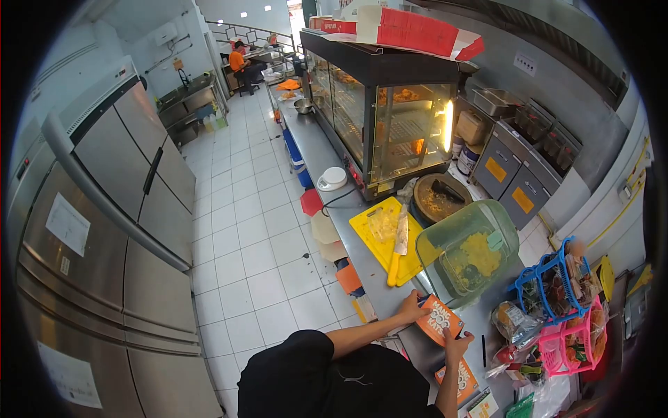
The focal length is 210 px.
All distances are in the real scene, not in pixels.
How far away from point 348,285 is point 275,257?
0.735 m

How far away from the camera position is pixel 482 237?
2.476 feet

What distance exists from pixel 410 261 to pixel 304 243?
1.197 meters

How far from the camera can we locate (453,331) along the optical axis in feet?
1.754

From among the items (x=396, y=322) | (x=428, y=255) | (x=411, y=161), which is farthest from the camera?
(x=411, y=161)

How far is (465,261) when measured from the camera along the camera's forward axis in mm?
756

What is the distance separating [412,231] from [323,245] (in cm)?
79.8

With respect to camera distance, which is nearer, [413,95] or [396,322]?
[396,322]

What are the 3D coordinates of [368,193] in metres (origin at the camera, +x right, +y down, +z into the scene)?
(0.153, -0.090, 0.905)

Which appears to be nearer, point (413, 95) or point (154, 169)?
point (413, 95)

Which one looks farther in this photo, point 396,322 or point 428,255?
point 428,255

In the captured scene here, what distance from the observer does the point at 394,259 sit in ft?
2.558

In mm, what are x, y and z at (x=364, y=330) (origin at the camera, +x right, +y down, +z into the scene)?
(81, 295, 481)

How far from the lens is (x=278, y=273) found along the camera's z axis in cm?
169.2

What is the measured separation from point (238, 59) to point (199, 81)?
0.868 m

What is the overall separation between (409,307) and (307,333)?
1.070ft

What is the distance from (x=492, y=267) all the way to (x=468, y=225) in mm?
211

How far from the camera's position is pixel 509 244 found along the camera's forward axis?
0.720 metres

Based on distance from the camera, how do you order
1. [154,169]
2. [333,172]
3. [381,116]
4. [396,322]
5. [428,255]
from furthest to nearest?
[154,169]
[333,172]
[428,255]
[381,116]
[396,322]

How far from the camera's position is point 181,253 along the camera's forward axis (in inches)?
58.00

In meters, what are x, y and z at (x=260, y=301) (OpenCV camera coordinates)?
(-0.581, 0.692, 1.535)

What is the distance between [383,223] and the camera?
2.765 ft

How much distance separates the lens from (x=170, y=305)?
1.042 m
